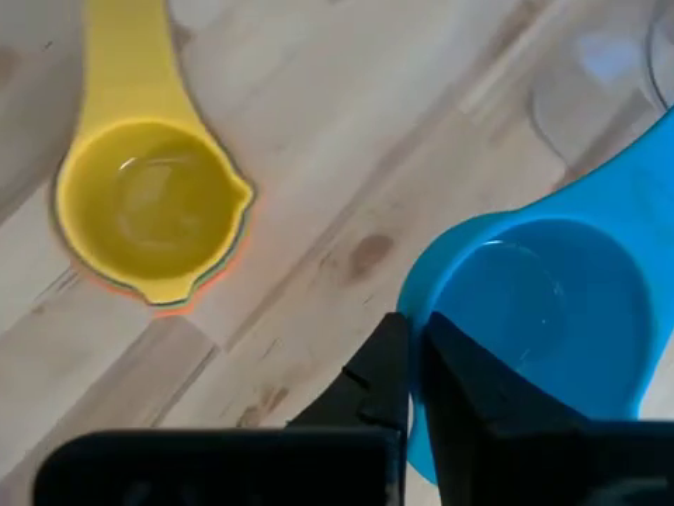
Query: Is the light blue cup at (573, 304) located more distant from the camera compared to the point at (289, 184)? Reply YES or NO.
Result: NO
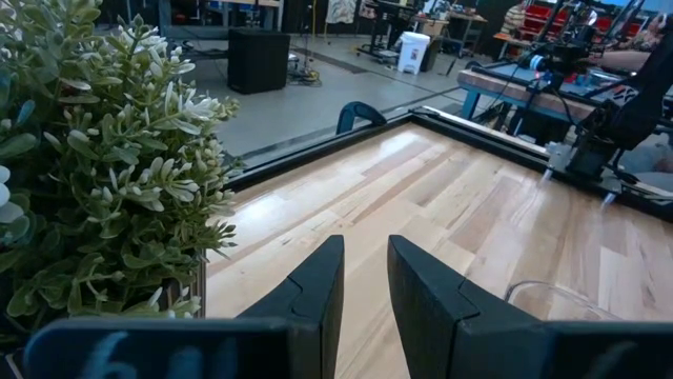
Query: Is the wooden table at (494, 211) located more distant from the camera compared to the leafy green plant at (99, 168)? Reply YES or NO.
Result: YES
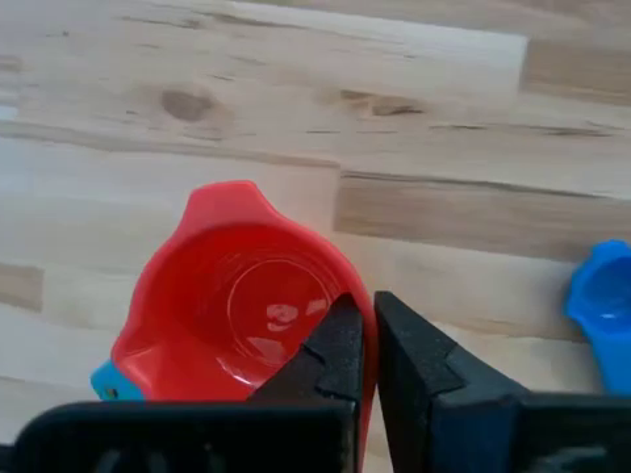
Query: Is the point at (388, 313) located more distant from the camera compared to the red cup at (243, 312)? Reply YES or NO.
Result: NO
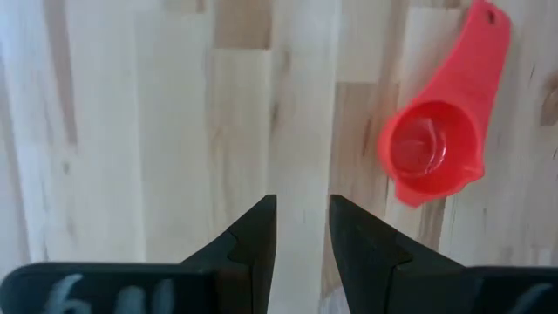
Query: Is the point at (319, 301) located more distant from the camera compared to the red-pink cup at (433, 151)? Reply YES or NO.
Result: YES
